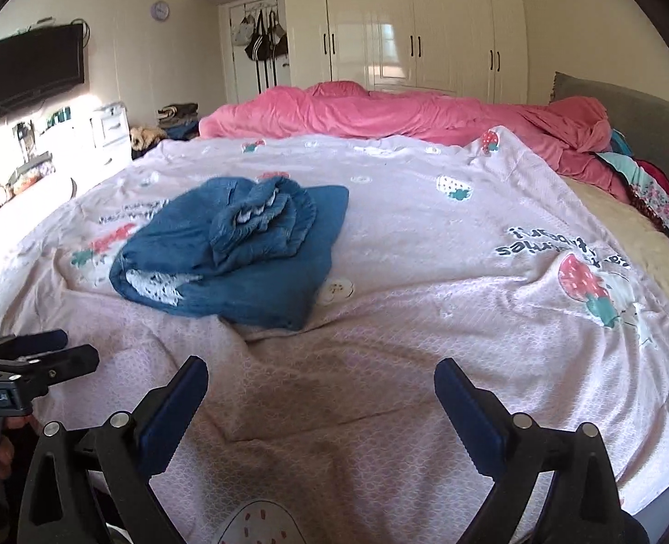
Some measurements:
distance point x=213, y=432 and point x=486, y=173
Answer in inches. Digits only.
22.7

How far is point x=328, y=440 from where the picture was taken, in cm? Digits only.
11.9

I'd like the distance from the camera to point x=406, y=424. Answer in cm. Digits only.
12.3

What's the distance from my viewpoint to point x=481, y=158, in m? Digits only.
0.510

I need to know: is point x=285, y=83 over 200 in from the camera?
Nope.

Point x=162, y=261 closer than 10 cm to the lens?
Nope.

